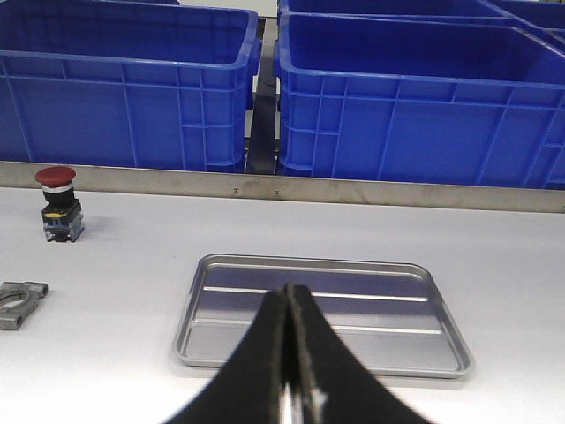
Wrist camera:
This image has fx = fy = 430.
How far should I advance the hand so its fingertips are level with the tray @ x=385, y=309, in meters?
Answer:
approximately 0.231 m
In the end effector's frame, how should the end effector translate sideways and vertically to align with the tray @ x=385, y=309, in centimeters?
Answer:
right 9.2 cm and down 15.6 cm
